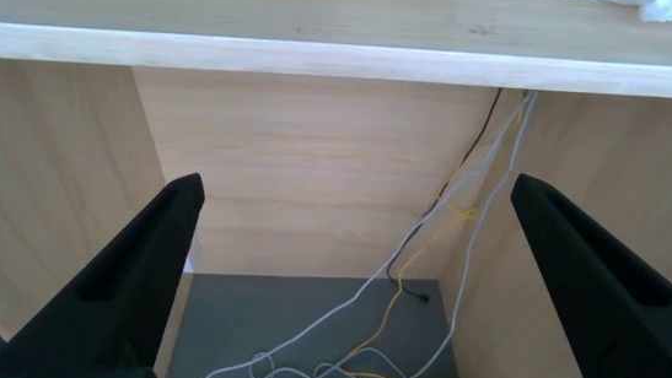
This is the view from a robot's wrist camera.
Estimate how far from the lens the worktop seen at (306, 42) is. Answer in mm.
225
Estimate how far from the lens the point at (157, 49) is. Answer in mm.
225
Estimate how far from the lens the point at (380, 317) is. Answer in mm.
1122
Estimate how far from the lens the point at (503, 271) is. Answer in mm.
856
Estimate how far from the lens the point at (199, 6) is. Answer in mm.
245
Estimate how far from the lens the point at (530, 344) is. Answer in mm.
755
